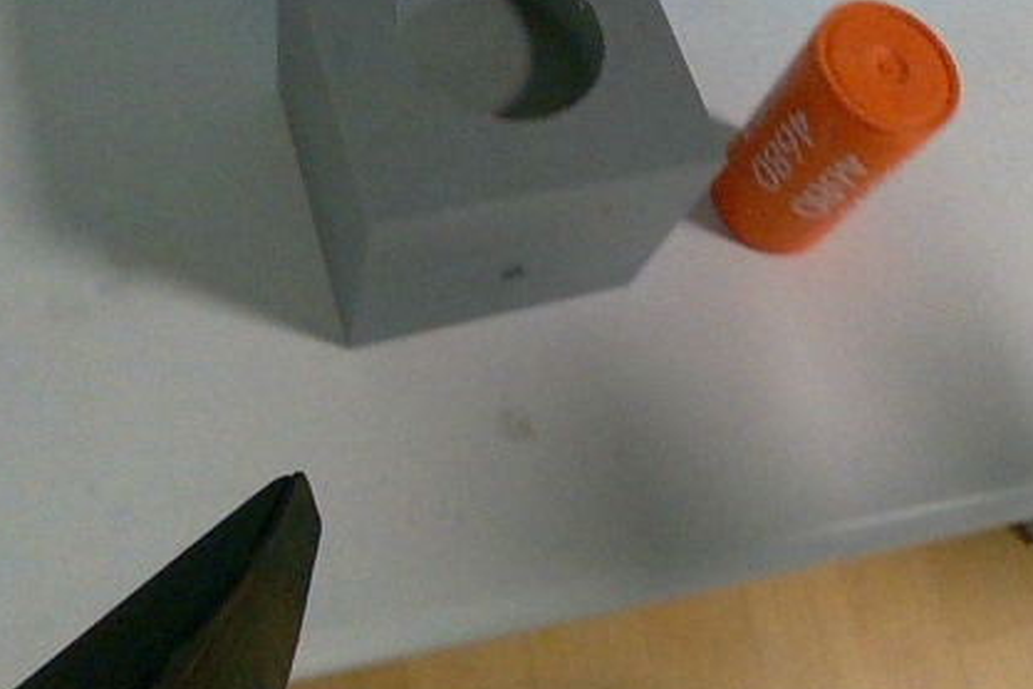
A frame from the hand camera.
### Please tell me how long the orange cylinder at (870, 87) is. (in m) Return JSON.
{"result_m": 0.086}

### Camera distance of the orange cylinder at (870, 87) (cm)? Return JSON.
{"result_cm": 26.3}

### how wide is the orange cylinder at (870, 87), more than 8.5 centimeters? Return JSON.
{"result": false}

